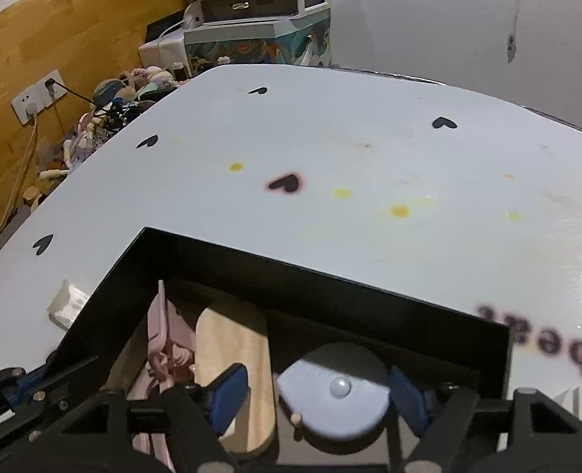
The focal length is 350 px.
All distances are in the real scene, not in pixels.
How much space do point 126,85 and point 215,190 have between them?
0.802 metres

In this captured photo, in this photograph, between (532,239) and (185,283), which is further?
(532,239)

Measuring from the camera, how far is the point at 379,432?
0.156 metres

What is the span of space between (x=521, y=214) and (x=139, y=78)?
1.023 meters

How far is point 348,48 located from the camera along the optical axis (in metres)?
0.999

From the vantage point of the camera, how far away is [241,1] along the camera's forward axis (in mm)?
815

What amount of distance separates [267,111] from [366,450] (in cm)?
37.5

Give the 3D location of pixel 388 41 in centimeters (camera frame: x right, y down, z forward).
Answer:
(27.5, -59.7, 92.2)

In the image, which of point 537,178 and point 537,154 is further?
point 537,154

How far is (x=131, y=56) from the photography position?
0.974 meters

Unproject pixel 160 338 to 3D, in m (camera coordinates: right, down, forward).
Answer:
(-0.069, 0.051, 0.170)

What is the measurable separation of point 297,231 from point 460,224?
0.126 metres

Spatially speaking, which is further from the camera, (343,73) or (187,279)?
(343,73)

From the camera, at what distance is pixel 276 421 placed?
164 mm

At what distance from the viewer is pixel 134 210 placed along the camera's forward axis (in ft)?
1.037

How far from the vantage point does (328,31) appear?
0.978m

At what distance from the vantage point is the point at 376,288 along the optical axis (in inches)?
5.53

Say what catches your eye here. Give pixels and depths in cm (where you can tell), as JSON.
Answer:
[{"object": "wooden scoop", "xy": [233, 357]}, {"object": "round grey disc", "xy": [333, 396], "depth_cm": 15.9}]
